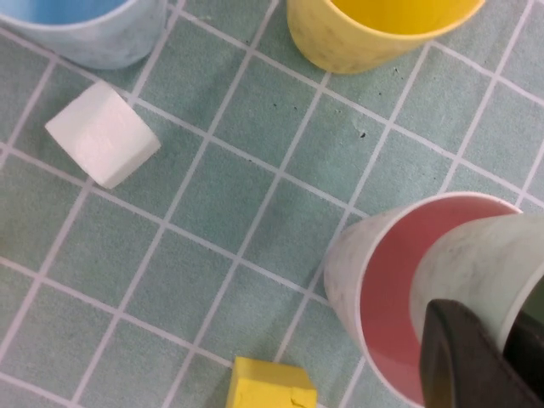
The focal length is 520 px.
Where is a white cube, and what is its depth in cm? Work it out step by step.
Location: (99, 129)
Endpoints: (75, 161), (132, 110)
Apparent size = sqrt((132 - 75)**2 + (161 - 110)**2) = 76 px
Physical size ~ 3.4 cm
Distance = focal length * physical size / apparent size = 520 * 3.4 / 76 = 23.3 cm
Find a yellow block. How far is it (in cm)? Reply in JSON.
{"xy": [261, 384], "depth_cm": 23.0}
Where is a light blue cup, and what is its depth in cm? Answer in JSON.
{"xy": [100, 34], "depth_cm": 20.2}
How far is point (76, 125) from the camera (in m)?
0.23
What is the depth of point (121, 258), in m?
0.26
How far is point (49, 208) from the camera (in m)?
0.26
